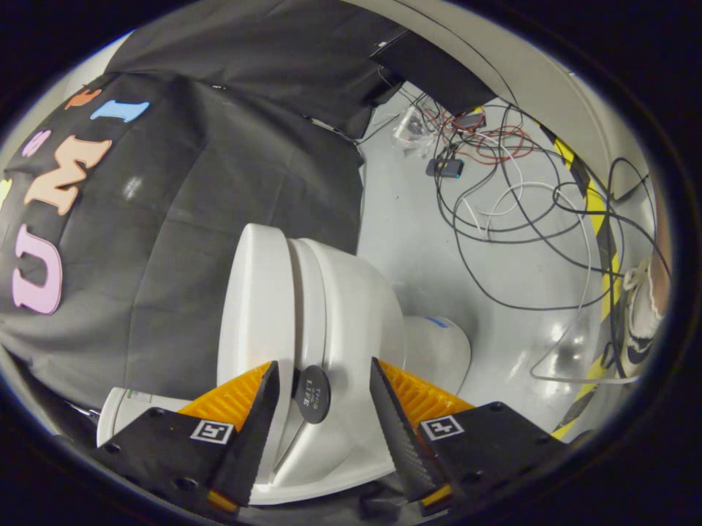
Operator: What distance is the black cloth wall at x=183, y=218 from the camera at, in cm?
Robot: 54.6
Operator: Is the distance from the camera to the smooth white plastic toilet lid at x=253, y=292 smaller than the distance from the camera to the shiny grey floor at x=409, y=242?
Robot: yes
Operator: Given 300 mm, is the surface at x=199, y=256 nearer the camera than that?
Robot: no
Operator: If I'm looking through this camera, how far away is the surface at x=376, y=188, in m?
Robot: 0.798
